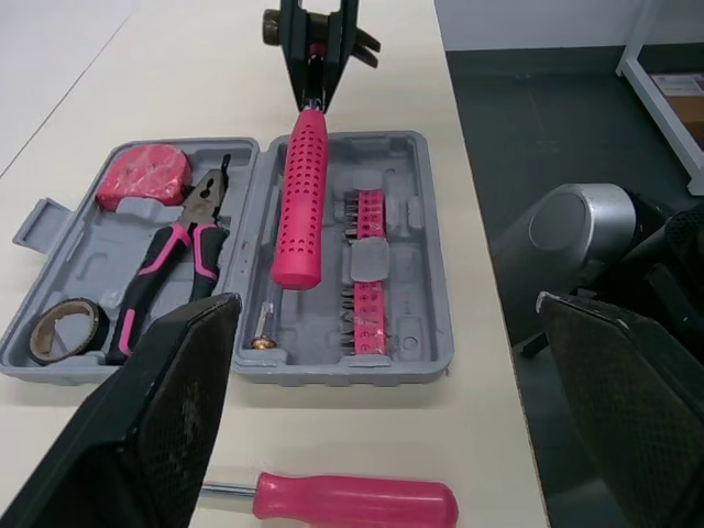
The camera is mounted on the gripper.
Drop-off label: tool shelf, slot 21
Q1. Is the screwdriver seen at (352, 501) set back farther from the camera than the point at (469, 299)?
A1. No.

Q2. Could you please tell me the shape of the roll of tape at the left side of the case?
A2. The roll of tape is ring-shaped.

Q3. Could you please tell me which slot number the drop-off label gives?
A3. Slot 21

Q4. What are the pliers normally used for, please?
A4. Gripping, bending or cutting things

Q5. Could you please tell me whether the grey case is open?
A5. Yes, the grey case is open.

